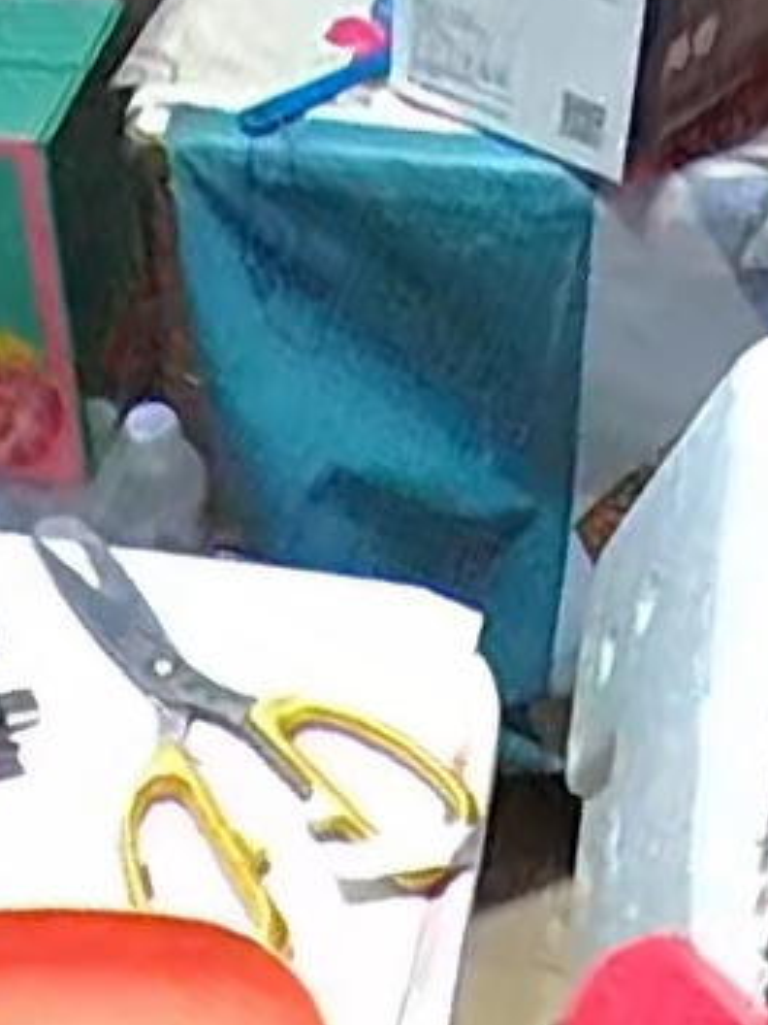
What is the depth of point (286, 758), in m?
0.527
